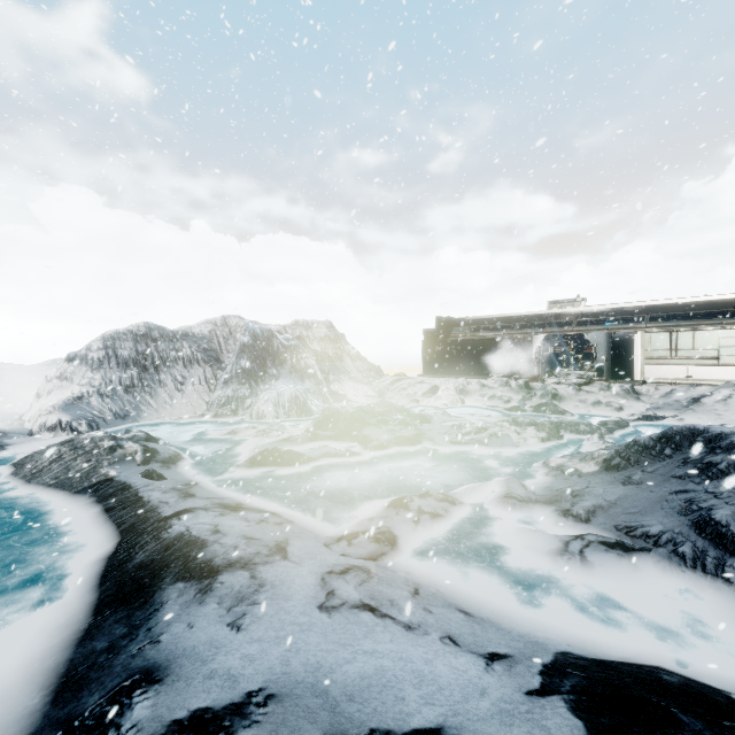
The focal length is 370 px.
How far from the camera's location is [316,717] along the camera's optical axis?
2.82 metres

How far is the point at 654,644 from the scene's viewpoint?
4.16m

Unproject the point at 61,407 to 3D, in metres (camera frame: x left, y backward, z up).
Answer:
(13.34, -16.02, -1.73)

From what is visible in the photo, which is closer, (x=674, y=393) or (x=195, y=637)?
(x=195, y=637)

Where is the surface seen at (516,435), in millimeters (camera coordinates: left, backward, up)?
(-5065, -12516, -2327)

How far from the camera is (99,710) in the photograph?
309 cm

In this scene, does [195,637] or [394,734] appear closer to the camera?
[394,734]

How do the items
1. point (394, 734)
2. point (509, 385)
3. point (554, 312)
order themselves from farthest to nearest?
point (554, 312) → point (509, 385) → point (394, 734)

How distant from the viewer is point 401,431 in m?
12.8

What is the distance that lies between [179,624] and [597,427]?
13817 millimetres

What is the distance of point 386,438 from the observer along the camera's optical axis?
12398mm

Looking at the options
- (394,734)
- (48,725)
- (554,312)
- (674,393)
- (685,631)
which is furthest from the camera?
(554,312)

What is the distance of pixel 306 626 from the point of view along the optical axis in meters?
3.89

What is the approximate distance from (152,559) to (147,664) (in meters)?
2.04

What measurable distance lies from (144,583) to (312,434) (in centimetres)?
847

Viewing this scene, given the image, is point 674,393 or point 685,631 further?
point 674,393

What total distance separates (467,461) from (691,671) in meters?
7.18

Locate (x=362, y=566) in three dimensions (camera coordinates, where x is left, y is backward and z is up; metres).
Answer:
(0.07, -5.20, -2.82)

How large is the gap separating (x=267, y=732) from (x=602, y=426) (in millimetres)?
14898

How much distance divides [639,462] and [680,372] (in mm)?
15134

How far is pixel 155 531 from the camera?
6066 mm

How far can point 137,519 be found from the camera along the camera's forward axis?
6852 millimetres

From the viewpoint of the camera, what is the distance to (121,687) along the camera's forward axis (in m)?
3.27
